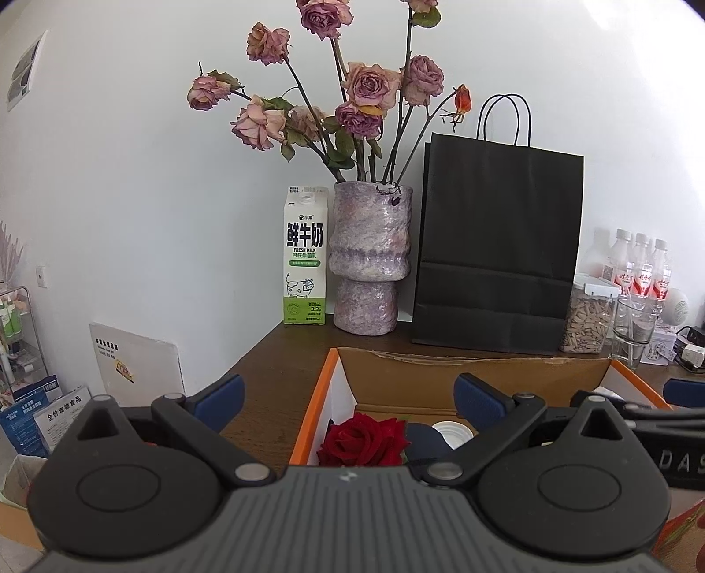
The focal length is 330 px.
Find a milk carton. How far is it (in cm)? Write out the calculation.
Pixel: (307, 203)
Edges: (304, 323), (306, 186)
Size in the image = √((306 - 304)² + (323 - 186)²) = 137 px
Actual size ≈ 23.4 cm
Distance from the camera = focal length × actual size / size in the image = 330 × 23.4 / 137 = 56.4 cm
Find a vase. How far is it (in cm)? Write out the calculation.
Pixel: (370, 241)
Edges: (365, 335), (373, 183)
Size in the image = √((373 - 365)² + (335 - 183)²) = 152 px
Actual size ≈ 23.9 cm
Distance from the camera = focal length × actual size / size in the image = 330 × 23.9 / 152 = 51.9 cm
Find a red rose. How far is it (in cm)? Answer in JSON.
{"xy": [363, 440], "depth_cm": 17.9}
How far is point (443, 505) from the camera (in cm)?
4.9
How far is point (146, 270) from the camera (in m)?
0.737
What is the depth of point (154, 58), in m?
0.579
